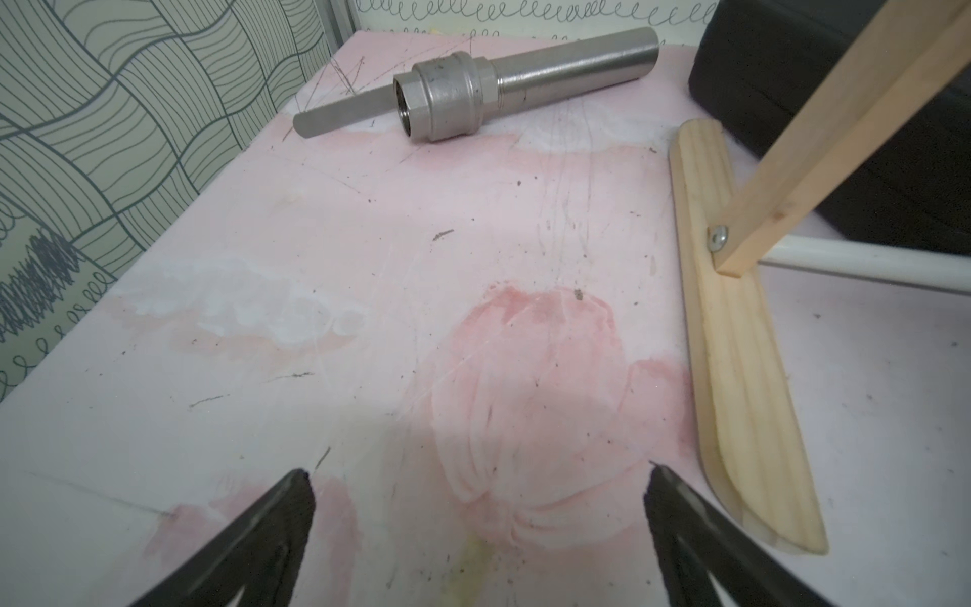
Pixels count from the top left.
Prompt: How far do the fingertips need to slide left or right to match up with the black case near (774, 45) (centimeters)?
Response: Roughly 16.3 cm right.

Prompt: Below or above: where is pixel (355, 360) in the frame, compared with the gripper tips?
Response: In the frame, pixel (355, 360) is above the gripper tips.

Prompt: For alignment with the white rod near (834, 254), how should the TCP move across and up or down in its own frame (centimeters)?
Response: Move the gripper 15.9 cm right and 3.5 cm up.

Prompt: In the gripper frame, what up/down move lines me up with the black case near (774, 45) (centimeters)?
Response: It's 11.9 cm up.

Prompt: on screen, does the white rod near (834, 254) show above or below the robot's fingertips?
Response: The white rod near (834, 254) appears above the robot's fingertips in the image.

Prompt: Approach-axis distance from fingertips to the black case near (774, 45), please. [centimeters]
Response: 16.4 cm ahead.

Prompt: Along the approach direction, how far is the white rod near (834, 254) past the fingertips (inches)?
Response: The white rod near (834, 254): 3.2 in.

